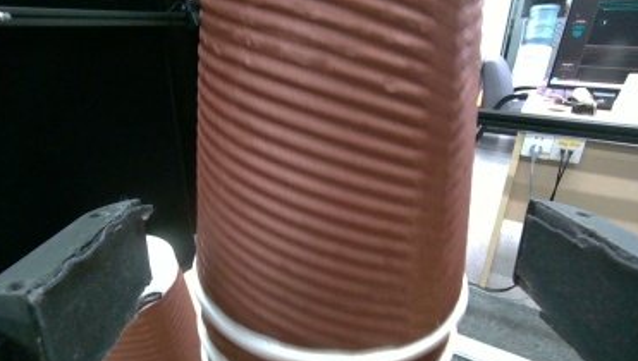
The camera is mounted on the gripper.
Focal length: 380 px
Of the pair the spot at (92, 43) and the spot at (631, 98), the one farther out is the spot at (631, 98).
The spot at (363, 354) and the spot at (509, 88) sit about 12.2ft from each other.
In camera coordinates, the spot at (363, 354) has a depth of 0.3ft.
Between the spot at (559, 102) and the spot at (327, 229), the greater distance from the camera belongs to the spot at (559, 102).
